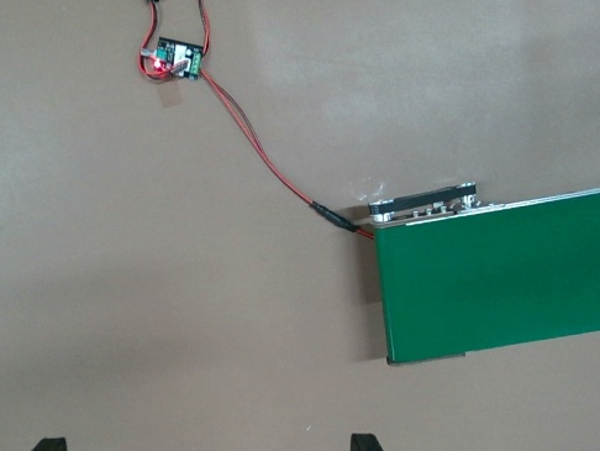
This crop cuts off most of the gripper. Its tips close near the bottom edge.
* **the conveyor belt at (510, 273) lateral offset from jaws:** 28.8 centimeters right
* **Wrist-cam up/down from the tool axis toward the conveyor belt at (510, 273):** Up
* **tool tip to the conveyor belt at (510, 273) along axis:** 33.2 centimeters
